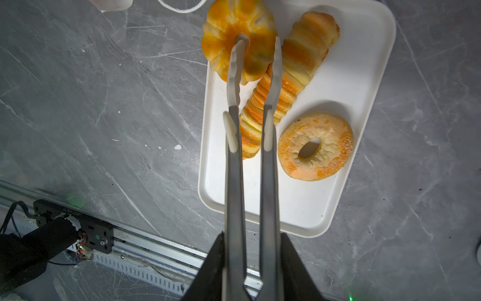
Scanning this photo from top to bottom, which do you reach first, the pastry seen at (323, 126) or the brown croissant?
the brown croissant
Suppose the picture is drawn on a screen starting at its bottom row. Which shows up first, the brown croissant or the pastry?
the pastry
Viewing the camera frame through a mirror by mistake, on which side of the gripper would the brown croissant seem to be, right or left?
left
